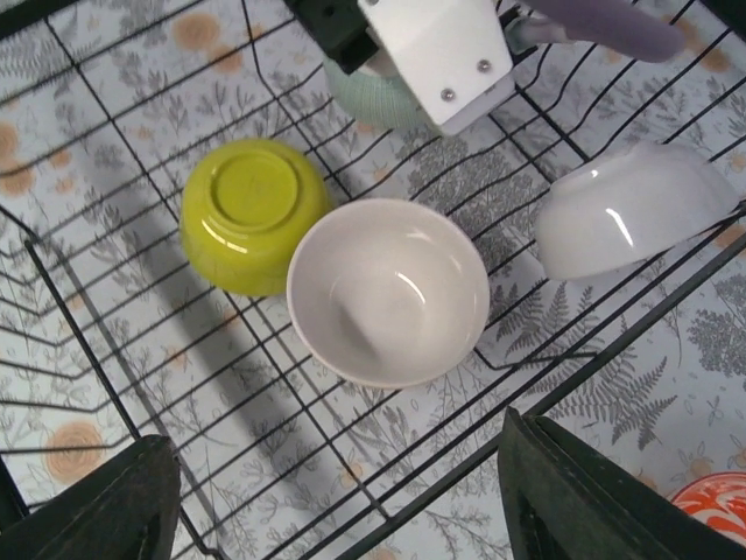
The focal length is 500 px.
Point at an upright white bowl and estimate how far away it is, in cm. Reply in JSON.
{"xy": [389, 292], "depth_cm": 34.0}
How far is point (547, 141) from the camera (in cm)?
41.7
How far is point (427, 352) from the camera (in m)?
0.314
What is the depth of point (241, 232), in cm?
31.3
